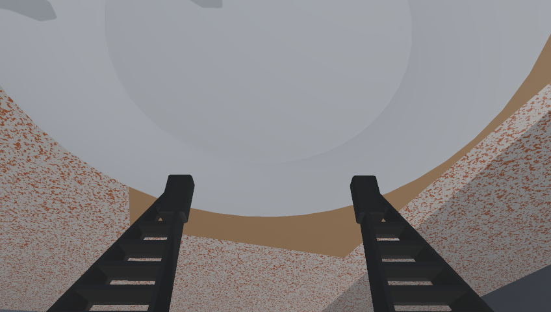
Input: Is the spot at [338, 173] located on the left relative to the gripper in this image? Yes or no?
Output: no
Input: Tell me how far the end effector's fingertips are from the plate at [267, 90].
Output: From the end effector fingertips to the plate it is 6.8 centimetres.
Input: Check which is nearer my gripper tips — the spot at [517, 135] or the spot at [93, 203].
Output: For the spot at [517, 135] versus the spot at [93, 203], the item nearer the tool tip is the spot at [517, 135].
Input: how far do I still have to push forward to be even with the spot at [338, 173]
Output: Along where the gripper points, the separation between its tips and the spot at [338, 173] is 6.2 centimetres.
